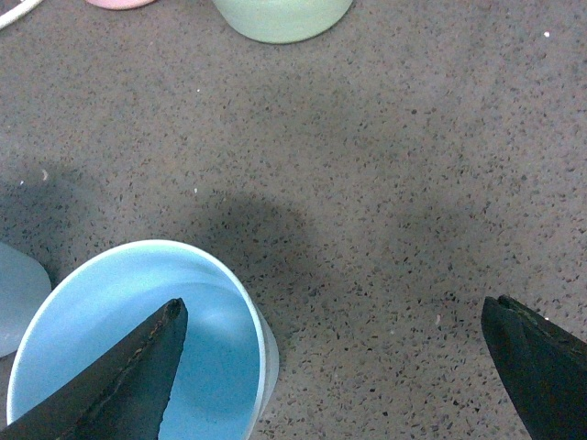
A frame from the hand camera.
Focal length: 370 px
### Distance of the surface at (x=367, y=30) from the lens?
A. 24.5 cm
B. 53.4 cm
A

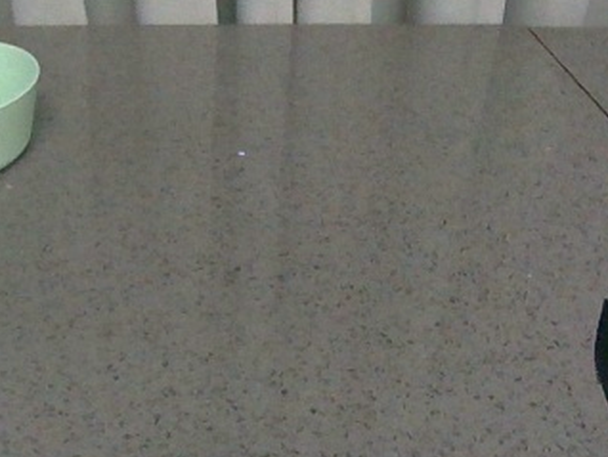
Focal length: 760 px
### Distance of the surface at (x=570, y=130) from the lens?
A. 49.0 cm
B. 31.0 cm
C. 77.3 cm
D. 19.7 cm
A

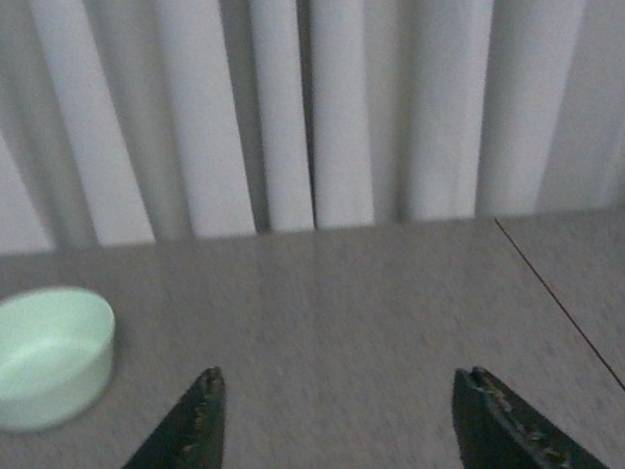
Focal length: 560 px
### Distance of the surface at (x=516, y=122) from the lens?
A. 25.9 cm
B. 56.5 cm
B

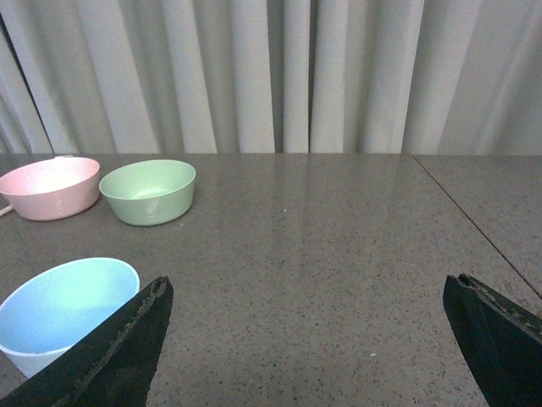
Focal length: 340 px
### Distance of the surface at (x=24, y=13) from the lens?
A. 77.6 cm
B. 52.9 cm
B

